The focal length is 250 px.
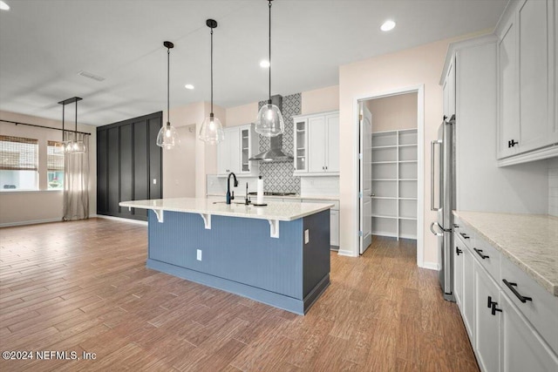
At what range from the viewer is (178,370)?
5.21 feet

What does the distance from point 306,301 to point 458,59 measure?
2.65 meters

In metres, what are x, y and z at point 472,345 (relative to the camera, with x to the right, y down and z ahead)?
(1.30, 1.07, 1.67)

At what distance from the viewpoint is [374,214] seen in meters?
5.25

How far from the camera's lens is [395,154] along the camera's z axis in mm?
5094

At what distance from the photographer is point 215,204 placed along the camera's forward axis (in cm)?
308

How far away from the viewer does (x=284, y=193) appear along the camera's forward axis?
516 cm

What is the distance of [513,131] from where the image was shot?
188cm

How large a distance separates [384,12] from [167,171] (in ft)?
19.1

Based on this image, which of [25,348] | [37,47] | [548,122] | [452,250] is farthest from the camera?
[37,47]

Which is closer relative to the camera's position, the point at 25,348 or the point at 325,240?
the point at 25,348

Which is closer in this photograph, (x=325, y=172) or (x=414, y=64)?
(x=414, y=64)

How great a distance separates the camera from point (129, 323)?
211 centimetres

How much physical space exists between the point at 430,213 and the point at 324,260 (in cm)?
170

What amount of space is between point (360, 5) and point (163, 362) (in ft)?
12.0

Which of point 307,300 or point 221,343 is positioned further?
point 307,300

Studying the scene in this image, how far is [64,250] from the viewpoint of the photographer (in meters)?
4.37

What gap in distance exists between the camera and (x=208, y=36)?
3.22 m

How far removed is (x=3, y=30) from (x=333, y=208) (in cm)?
502

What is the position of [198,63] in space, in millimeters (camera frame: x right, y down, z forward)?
(-1290, -1967, 3967)

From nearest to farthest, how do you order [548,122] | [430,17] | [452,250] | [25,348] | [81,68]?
[548,122] → [25,348] → [452,250] → [430,17] → [81,68]

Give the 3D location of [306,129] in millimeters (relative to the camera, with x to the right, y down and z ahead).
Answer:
(515, -1062, 4645)

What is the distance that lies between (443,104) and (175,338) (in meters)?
3.90
